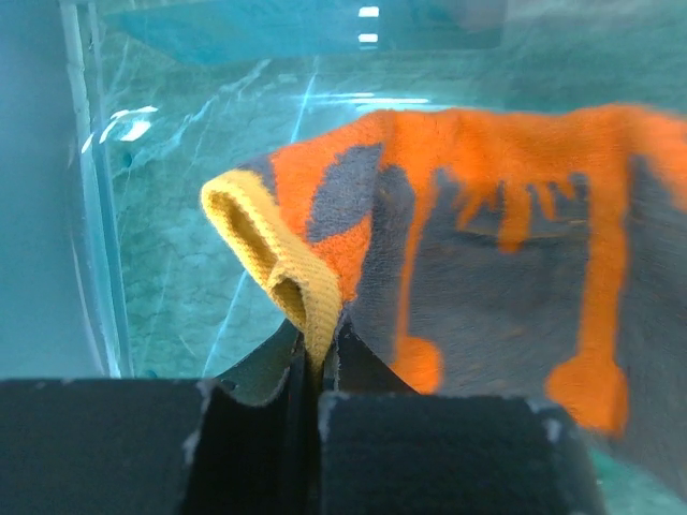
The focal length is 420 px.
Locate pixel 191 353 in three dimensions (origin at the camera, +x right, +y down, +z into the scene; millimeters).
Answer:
(-87, 54, 242)

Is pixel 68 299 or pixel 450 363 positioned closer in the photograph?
pixel 450 363

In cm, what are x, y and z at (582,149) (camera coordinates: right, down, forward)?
(9.0, -4.2, 15.7)

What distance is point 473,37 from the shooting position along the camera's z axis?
16.5 cm

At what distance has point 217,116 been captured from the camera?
20.1cm

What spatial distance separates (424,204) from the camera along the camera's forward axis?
0.170 m

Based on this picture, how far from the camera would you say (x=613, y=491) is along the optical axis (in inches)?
7.41

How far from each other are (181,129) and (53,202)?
8.4 centimetres

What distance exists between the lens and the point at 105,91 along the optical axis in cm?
21.4

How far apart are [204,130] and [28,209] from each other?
101 mm

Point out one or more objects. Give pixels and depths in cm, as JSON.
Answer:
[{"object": "towel", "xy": [483, 258], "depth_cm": 17.4}]

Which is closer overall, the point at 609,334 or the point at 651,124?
the point at 651,124

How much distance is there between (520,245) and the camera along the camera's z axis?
0.170 m

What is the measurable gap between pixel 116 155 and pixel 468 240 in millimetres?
185

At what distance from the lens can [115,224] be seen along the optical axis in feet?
0.765

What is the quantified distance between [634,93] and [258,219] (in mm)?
149

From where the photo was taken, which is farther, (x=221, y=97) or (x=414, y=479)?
(x=221, y=97)

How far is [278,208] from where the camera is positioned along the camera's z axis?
11.6cm
